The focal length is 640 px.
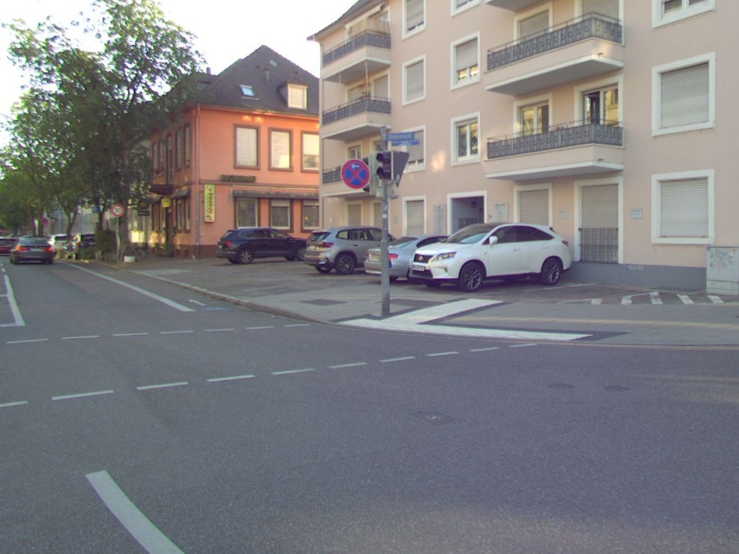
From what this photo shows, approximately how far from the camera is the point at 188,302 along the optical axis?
55.2 ft

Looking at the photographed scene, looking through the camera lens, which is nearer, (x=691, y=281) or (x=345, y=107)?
(x=691, y=281)

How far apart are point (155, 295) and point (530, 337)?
1172 cm

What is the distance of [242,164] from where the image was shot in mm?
37501

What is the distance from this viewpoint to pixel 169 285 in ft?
73.1

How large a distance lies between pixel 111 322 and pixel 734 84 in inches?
541

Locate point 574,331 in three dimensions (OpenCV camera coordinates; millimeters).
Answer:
(3293, 856, 10095)

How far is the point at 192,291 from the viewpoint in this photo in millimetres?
19739

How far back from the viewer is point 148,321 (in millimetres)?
12727

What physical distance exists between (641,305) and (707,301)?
1.57 metres

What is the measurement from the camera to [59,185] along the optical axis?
4988cm

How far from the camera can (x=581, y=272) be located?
57.8 feet

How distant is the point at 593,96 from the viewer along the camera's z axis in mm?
17471

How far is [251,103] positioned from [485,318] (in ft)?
98.0

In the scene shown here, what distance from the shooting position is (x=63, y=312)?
14148 millimetres

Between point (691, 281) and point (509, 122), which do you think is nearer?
point (691, 281)

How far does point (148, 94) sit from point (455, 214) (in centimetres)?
1894

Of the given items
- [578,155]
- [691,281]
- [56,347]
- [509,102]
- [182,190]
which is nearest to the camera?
[56,347]

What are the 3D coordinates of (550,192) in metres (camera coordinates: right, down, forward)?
(5.41, -2.44, 18.53)

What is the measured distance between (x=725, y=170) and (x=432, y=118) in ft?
40.0

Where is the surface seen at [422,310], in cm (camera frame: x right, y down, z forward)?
(110, 65, 1289)

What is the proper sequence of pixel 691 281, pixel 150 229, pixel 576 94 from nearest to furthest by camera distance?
1. pixel 691 281
2. pixel 576 94
3. pixel 150 229

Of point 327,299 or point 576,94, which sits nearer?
point 327,299
